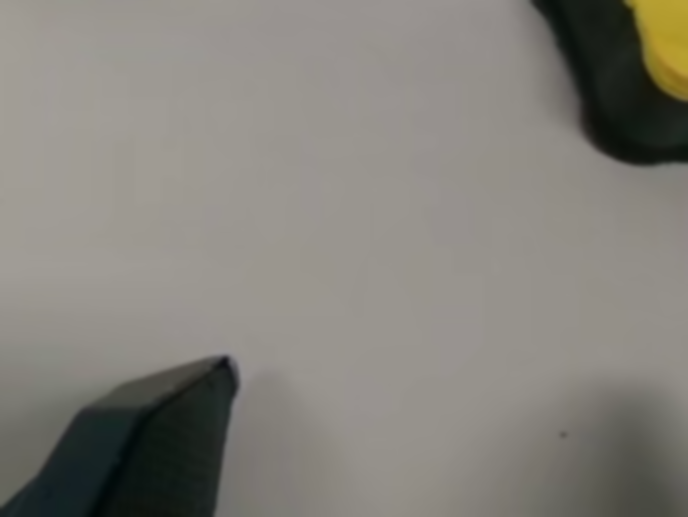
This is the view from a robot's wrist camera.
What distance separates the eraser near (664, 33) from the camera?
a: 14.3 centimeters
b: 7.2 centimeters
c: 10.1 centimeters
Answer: a
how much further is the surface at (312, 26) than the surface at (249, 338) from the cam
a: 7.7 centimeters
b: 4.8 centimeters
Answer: b
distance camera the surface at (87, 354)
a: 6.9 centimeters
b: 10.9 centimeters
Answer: b
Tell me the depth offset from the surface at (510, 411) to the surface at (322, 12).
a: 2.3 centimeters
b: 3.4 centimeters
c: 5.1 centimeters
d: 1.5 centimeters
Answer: c
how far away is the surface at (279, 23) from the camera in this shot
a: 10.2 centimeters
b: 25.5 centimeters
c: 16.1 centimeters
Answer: c
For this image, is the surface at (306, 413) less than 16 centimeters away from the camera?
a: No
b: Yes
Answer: b
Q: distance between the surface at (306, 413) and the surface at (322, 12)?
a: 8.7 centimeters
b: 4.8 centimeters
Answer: a
